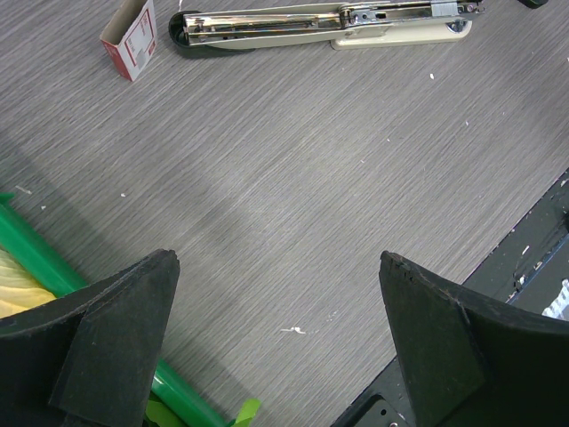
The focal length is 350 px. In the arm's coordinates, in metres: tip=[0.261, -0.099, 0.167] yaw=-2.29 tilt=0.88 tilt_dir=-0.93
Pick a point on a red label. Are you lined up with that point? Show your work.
Red label: pixel (132, 36)
Going straight down, the gripper lands at: (233, 232)
Offset right in the picture ≈ -0.071 m
Offset up in the picture ≈ 0.128 m
Picture right, in the arm's axes = (cos(yaw), sin(yaw)) = (cos(-2.29), sin(-2.29)) = (-0.659, -0.752)
Picture up, in the arm's axes = (-sin(yaw), cos(yaw)) = (0.752, -0.659)
Move = offset right * picture right + offset up * picture up = -0.071 * (-0.659, -0.752) + 0.128 * (0.752, -0.659) = (0.143, -0.031) m
Goal = tip + move = (0.261, -0.099) + (0.143, -0.031) = (0.404, -0.130) m
Distance to move = sqrt(0.143^2 + (-0.031)^2) = 0.146 m
Lined up (within 0.02 m)? 0.146 >= 0.02, so no
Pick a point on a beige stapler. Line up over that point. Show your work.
Beige stapler: pixel (320, 27)
Going straight down, the gripper lands at: (233, 232)
Offset right in the picture ≈ 0.069 m
Offset up in the picture ≈ 0.170 m
Picture right, in the arm's axes = (cos(yaw), sin(yaw)) = (cos(-2.29), sin(-2.29)) = (-0.659, -0.752)
Picture up, in the arm's axes = (-sin(yaw), cos(yaw)) = (0.752, -0.659)
Move = offset right * picture right + offset up * picture up = 0.069 * (-0.659, -0.752) + 0.170 * (0.752, -0.659) = (0.082, -0.164) m
Goal = tip + move = (0.261, -0.099) + (0.082, -0.164) = (0.343, -0.263) m
Distance to move = sqrt(0.082^2 + (-0.164)^2) = 0.183 m
Already lined up (within 0.02 m)? 0.183 >= 0.02, so no
